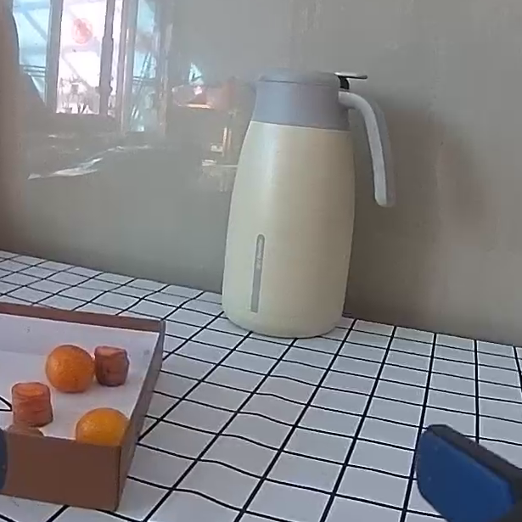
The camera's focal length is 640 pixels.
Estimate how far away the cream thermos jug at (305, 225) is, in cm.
64.2
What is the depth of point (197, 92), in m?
0.773
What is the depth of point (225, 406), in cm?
49.5
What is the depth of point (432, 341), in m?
0.665
